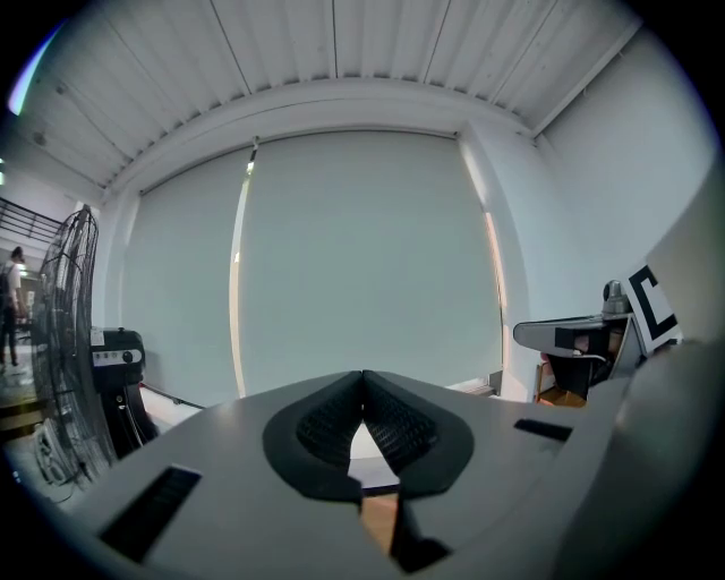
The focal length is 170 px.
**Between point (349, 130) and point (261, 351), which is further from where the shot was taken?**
point (349, 130)

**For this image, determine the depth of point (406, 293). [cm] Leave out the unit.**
111.0

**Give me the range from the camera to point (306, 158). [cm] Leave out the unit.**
120.4

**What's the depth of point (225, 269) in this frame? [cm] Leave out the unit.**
107.6

